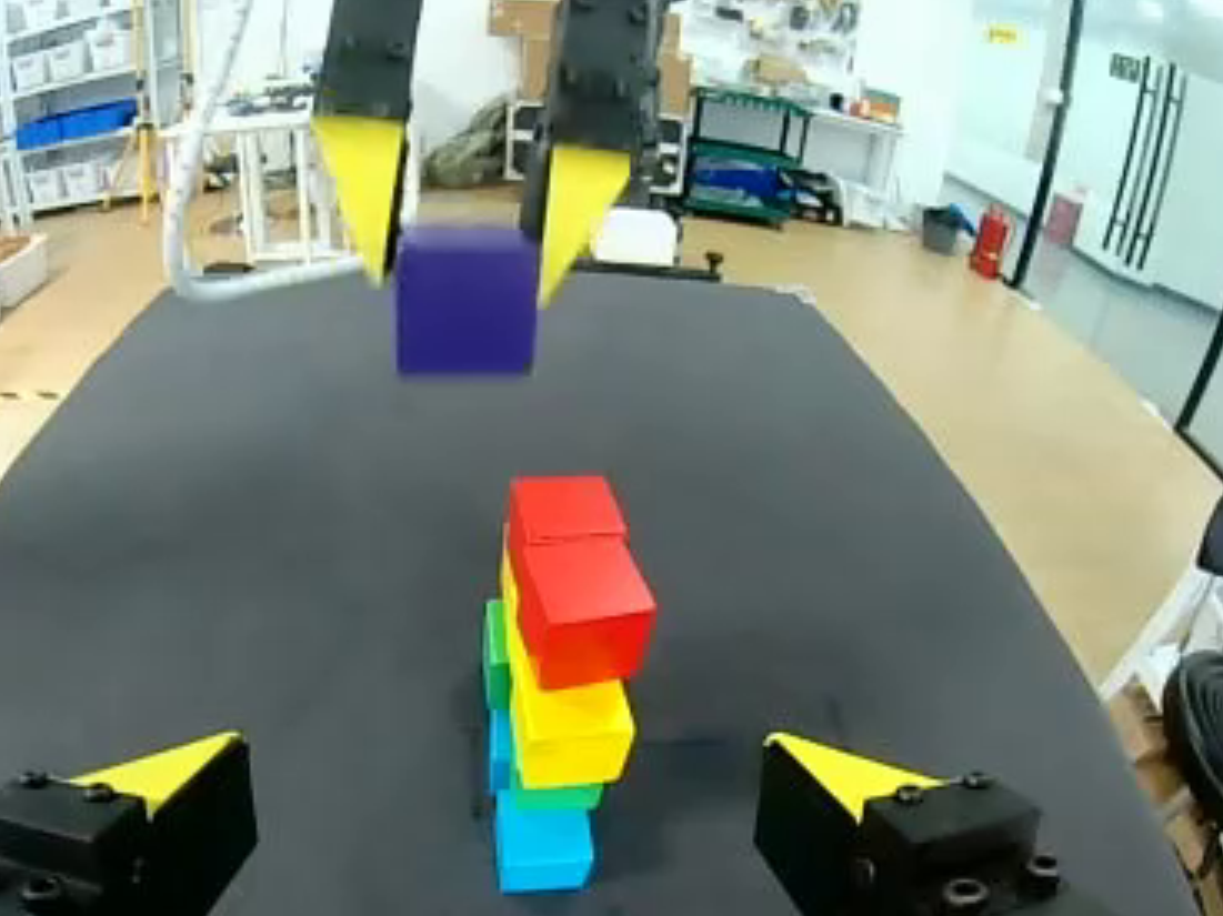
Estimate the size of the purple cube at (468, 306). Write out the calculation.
Real size ≈ 3.2 cm
Edges: (468, 228), (468, 371)
Size in the image = 371 - 228 = 143 px
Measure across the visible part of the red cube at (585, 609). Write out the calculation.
Real size ≈ 4.0 cm
Edges: (578, 540), (593, 679)
Size in the image = sqrt((593 - 578)^2 + (679 - 540)^2) = 140 px
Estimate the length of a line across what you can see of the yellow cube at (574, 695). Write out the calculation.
Real size ≈ 3.3 cm
Edges: (510, 698), (623, 693)
Size in the image = sqrt((623 - 510)^2 + (698 - 693)^2) = 113 px
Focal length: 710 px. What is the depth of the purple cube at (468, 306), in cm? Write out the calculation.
Depth = focal length * real size / size in the image = 710 * 3.2 / 143 = 15.9 cm
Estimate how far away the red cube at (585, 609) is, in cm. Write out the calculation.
Depth = focal length * real size / size in the image = 710 * 4.0 / 140 = 20.3 cm
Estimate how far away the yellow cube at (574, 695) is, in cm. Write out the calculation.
Depth = focal length * real size / size in the image = 710 * 3.3 / 113 = 20.7 cm
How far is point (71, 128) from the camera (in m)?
3.165
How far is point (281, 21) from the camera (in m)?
3.209
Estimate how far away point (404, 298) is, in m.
0.145
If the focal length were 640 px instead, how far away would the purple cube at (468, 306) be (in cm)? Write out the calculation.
Depth = focal length * real size / size in the image = 640 * 3.2 / 143 = 14.3 cm
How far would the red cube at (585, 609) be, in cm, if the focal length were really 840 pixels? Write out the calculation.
Depth = focal length * real size / size in the image = 840 * 4.0 / 140 = 24.0 cm
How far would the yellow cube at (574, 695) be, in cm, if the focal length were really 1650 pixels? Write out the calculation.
Depth = focal length * real size / size in the image = 1650 * 3.3 / 113 = 48.2 cm
